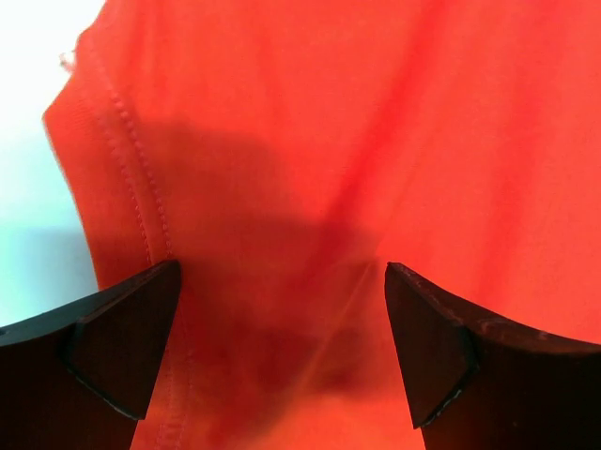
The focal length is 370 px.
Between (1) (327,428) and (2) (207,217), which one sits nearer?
(2) (207,217)

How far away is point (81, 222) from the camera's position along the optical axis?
5.38 inches

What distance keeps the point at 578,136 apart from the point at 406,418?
0.500 feet

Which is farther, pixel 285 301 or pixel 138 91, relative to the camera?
pixel 285 301

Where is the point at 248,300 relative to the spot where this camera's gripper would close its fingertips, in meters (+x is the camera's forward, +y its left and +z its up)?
(0.004, 0.013, -0.013)

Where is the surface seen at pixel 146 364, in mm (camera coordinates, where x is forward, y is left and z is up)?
(120, 48, -44)

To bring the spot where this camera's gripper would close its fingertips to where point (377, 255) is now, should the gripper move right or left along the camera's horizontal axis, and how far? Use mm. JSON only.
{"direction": "right", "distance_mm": 42}

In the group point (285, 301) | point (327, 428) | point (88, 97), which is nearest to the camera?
point (88, 97)

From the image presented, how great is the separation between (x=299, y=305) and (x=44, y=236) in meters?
0.102

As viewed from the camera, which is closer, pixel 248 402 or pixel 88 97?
pixel 88 97

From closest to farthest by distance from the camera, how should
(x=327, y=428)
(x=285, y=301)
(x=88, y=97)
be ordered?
(x=88, y=97) → (x=285, y=301) → (x=327, y=428)

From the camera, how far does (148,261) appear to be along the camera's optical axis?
0.143m

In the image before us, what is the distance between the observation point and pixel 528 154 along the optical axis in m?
0.159

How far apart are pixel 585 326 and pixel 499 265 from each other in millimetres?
61

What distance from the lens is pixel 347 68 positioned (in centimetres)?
14.0

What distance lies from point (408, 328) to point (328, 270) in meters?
0.046

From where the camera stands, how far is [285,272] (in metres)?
0.153

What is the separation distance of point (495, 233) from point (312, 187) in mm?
87

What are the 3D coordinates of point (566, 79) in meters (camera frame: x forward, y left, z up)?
(0.153, -0.115, 0.063)

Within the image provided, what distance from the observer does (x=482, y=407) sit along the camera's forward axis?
0.072 m

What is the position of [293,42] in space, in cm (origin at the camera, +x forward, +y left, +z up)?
(13.6, 0.0, 6.9)

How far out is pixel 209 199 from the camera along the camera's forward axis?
0.142 m

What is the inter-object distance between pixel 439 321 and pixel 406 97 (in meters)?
0.093

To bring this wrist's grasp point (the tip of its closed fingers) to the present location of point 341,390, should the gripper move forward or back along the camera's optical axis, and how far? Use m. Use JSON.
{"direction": "forward", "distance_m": 0.023}

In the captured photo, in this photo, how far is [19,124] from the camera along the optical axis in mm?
127

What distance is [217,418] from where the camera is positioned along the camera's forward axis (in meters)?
0.161

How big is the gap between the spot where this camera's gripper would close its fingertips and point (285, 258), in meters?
0.006
